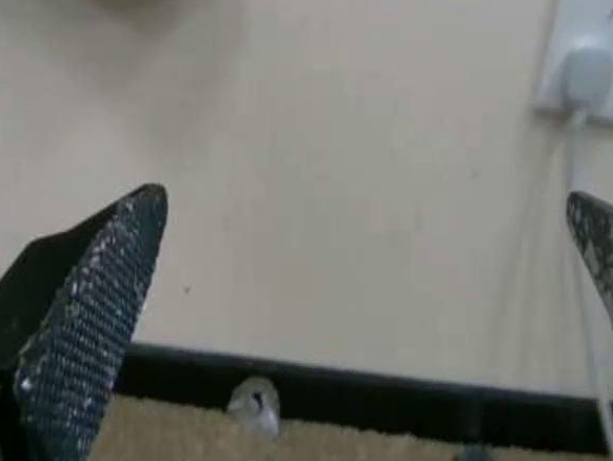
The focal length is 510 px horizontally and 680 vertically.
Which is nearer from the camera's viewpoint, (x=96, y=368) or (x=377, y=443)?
(x=96, y=368)

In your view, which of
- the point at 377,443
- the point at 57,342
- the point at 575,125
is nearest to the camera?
the point at 57,342

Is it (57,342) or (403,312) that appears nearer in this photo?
(57,342)

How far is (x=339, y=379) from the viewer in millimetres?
559

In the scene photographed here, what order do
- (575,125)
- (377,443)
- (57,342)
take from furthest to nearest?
1. (377,443)
2. (575,125)
3. (57,342)

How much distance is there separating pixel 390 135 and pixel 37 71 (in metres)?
0.309

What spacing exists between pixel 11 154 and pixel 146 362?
8.26 inches

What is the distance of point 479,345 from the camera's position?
1.733 feet

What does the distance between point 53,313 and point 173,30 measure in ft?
1.219

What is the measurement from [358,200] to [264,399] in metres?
0.203

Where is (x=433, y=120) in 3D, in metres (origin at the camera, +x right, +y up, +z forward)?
(0.108, 0.070, 0.430)

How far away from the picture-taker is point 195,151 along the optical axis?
1.528 ft

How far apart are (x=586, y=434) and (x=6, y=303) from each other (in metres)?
0.601

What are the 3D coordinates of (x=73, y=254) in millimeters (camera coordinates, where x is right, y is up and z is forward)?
(-42, -3, 94)

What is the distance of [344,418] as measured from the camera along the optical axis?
1.880 ft

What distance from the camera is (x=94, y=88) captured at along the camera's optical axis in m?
0.450

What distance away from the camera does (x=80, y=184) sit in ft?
1.618

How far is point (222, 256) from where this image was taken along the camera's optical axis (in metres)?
0.512

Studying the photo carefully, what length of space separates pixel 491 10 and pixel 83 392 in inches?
14.91

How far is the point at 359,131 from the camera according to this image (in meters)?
0.441

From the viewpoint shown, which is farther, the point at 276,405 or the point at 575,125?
the point at 276,405

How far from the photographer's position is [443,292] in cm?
50.5

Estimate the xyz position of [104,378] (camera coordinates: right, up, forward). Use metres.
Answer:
(-0.037, -0.020, 0.096)
